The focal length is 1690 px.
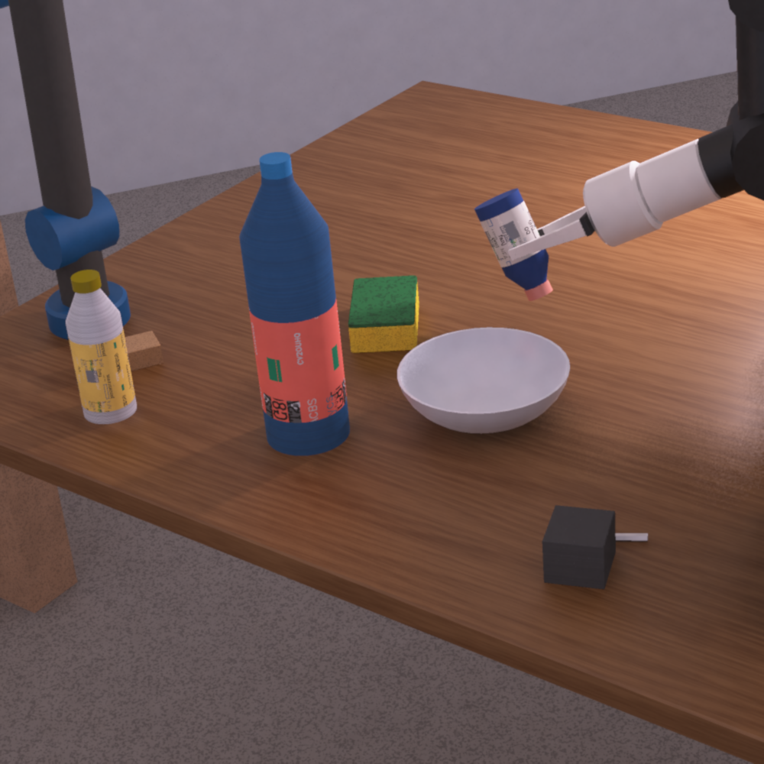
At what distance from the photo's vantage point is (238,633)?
298.8cm

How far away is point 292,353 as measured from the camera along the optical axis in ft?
5.505

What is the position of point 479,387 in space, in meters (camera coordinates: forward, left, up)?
(1.819, -0.105, -0.006)

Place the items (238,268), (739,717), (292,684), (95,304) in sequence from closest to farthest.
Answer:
(739,717) < (95,304) < (238,268) < (292,684)

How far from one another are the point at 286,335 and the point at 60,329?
0.434 m

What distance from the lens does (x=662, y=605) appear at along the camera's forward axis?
1478 mm

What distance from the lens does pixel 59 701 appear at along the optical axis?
286.7cm

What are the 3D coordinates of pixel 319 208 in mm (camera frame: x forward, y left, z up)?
(2272, 84, 233)

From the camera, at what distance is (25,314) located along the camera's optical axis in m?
2.071

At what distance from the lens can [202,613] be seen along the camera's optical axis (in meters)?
3.048

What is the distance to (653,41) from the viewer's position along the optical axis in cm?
505.4

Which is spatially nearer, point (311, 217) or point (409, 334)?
point (311, 217)

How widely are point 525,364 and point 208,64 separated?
3042mm

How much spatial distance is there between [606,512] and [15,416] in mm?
694

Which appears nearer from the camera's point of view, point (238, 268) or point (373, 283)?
point (373, 283)

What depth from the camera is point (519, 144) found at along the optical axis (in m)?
2.411

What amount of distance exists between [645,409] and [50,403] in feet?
2.141
